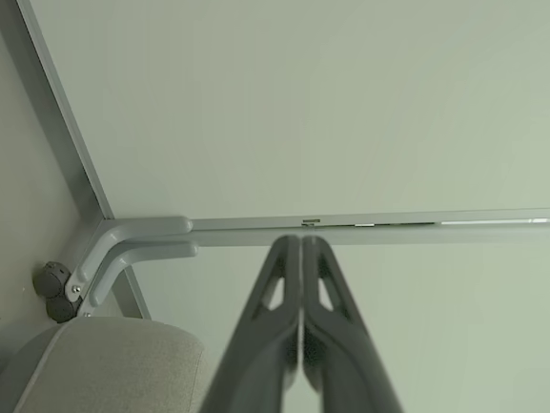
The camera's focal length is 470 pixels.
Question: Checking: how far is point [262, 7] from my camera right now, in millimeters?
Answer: About 704 millimeters.

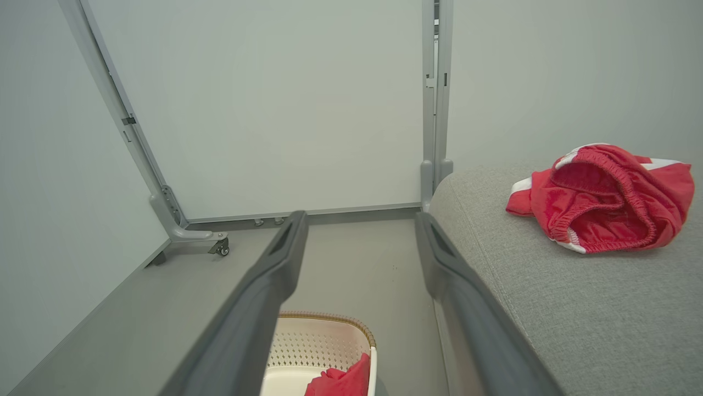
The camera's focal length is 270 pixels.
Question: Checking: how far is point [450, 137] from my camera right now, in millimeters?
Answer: About 853 millimeters.

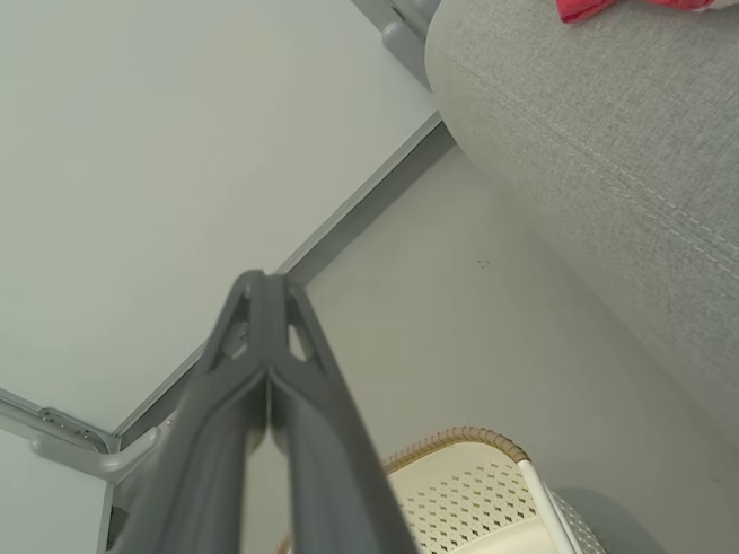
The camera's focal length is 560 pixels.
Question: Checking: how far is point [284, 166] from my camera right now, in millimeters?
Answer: About 890 millimeters.

